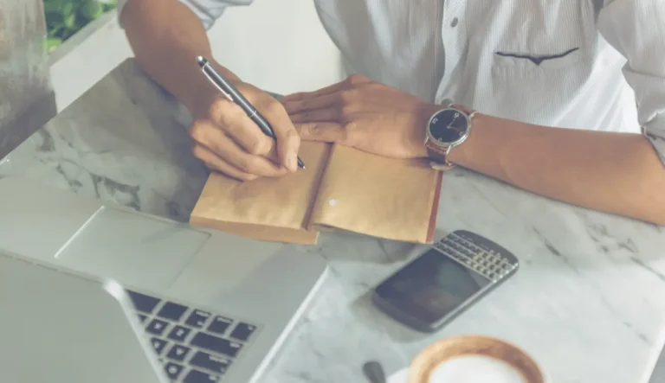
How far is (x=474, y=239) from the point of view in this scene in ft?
2.16

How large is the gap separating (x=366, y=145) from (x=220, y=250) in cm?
23

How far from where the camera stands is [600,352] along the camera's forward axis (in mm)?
557

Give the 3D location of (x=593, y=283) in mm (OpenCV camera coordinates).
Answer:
(241, 85, 625)

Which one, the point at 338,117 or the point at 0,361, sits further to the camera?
the point at 338,117

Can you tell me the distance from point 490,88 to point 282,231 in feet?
1.50

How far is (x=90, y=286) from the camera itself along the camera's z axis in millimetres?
353

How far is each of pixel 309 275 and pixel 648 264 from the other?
33 centimetres

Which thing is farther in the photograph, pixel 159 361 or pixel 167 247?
pixel 167 247

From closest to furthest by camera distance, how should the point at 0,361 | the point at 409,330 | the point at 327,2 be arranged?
the point at 0,361 < the point at 409,330 < the point at 327,2

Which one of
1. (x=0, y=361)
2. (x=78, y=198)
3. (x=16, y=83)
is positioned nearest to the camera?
(x=0, y=361)

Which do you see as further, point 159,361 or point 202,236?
point 202,236

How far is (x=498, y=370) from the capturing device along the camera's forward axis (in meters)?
0.49

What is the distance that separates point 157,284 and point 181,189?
7.0 inches

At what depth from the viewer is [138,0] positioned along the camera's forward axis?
1.01 metres

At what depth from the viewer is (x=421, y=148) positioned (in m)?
0.77

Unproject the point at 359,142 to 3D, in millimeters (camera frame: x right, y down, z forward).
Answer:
(31, -57, 779)

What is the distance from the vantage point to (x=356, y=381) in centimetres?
54

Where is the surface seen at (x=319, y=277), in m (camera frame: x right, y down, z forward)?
(-0.01, 0.08, 0.62)

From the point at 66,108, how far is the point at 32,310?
52 cm

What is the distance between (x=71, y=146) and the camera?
0.80 m

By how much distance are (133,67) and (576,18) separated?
596 millimetres

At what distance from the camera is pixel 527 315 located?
590 millimetres
